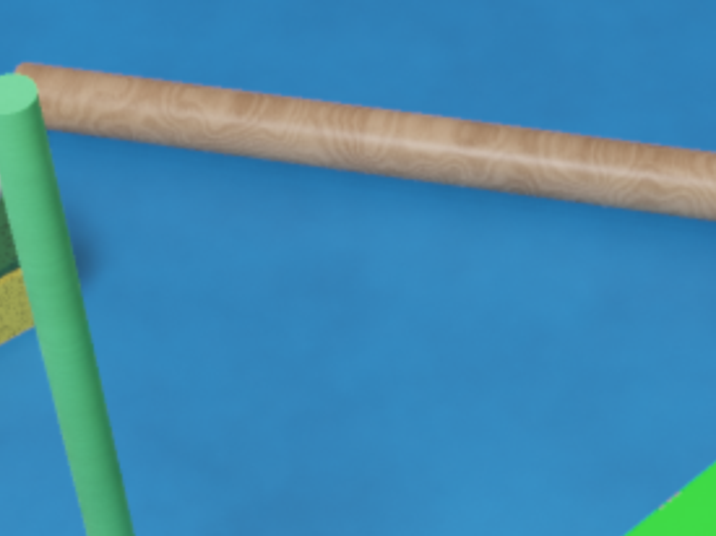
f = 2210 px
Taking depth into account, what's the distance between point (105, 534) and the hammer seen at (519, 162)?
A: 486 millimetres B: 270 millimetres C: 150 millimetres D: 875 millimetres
B
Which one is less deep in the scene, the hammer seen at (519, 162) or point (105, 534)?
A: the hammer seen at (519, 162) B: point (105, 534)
B
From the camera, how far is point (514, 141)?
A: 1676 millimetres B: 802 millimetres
B
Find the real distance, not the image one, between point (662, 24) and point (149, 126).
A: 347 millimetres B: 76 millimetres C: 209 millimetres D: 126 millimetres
C
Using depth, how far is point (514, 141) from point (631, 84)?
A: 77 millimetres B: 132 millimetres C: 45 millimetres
A
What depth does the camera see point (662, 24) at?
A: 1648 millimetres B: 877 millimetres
B
